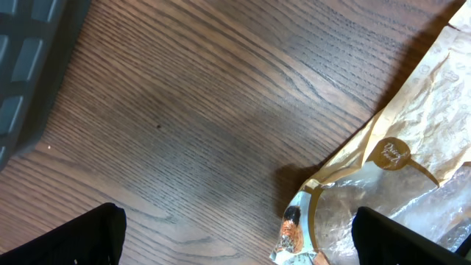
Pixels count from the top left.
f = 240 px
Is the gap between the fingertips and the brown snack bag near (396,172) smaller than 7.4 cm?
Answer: No
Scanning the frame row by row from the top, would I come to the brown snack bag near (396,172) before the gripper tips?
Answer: Yes
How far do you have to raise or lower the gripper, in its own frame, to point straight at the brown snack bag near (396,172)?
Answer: Down: 2.2 cm
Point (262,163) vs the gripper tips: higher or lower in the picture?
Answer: Higher
